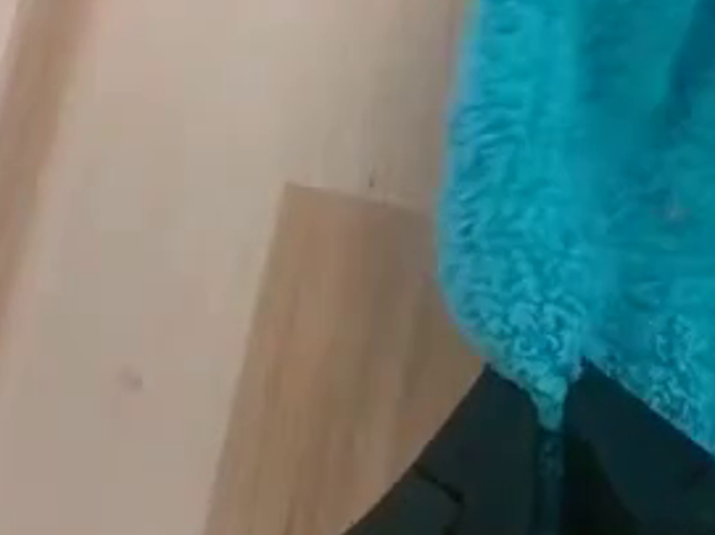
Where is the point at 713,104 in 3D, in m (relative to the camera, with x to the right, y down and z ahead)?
(0.054, -0.025, 0.125)

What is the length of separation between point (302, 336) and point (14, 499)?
0.150 feet

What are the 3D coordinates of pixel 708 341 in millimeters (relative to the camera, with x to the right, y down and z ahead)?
(52, 11, 122)

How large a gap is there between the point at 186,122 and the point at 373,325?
0.133 feet

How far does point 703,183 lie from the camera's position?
0.410 ft

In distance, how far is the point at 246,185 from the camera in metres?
0.13

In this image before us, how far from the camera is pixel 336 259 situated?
128mm

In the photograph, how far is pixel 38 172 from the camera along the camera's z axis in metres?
0.13

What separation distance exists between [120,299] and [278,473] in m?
0.03

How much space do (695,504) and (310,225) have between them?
0.07 metres

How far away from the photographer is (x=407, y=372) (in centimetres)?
12.8

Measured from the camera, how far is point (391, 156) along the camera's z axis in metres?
0.13

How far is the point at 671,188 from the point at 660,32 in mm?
23

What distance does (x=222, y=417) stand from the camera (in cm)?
12.7

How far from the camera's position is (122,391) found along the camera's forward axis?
12.6 cm

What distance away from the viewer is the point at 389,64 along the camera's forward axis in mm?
129

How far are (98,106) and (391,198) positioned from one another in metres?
0.04

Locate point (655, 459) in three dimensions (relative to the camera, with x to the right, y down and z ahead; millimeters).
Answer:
(26, 17, 74)
